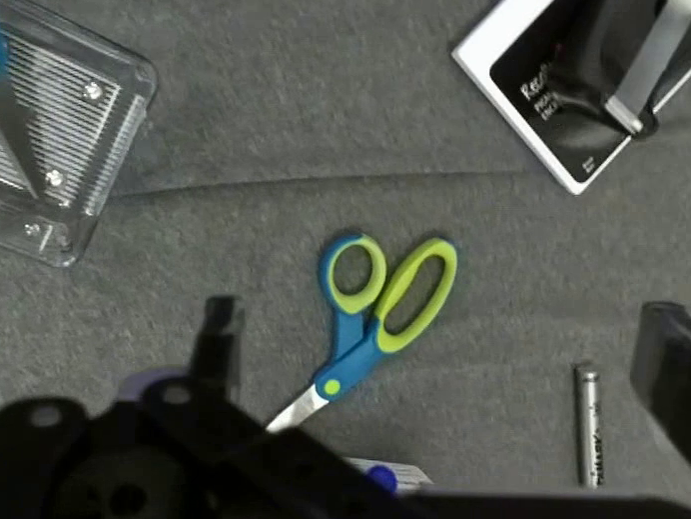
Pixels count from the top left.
Q: Does the loose silver pen located at (588, 429) appear deeper in the image than point (323, 261)? Return a boolean.
A: true
Q: Does point (409, 321) lie farther from the camera than point (42, 467)? Return a boolean.
A: true
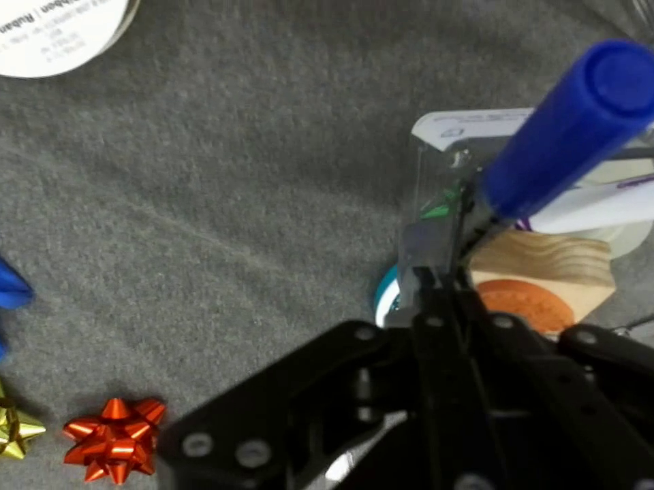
Q: Does the marker located at (574, 133) appear deeper in the image than point (592, 212)? Return a boolean.
A: false
Q: Does point (394, 39) lie farther from the camera than point (558, 167)? Return a boolean.
A: true
